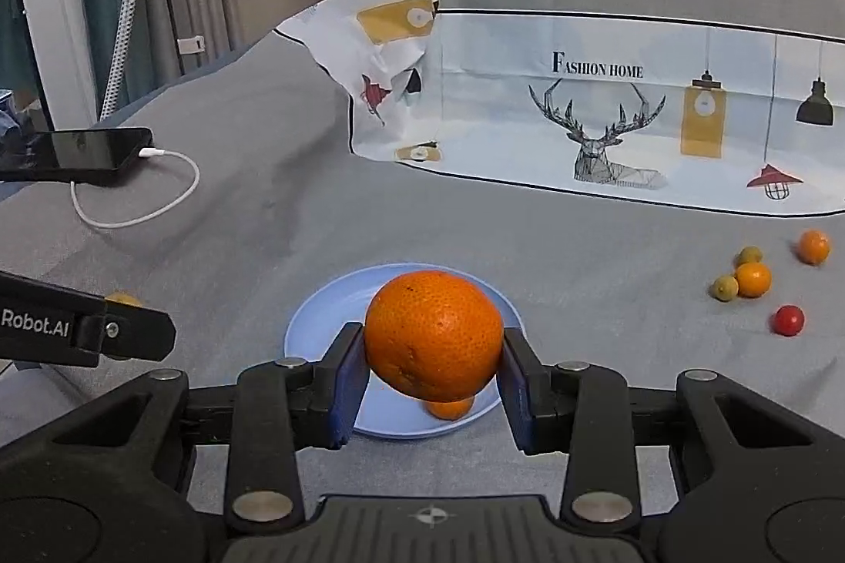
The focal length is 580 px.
- To bring the orange seen at 432,335 horizontally closer to the tomato seen at 787,321, is moving it rightward in the image the wrong way? Format: JSON
- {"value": "no"}
- Under the rule 'ignore the orange seen at 432,335 unless it is the nearer of it and the tomato seen at 787,321 to the lens', is the orange seen at 432,335 ignored? Format: JSON
- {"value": "no"}
- After a horizontal mirror of the image, is the tomato seen at 787,321 found to the right or left of the orange seen at 432,335? Format: JSON
- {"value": "left"}
- If the tomato seen at 787,321 and the orange seen at 432,335 swapped places, would the tomato seen at 787,321 end up farther from the camera than it is now? Format: JSON
- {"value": "no"}
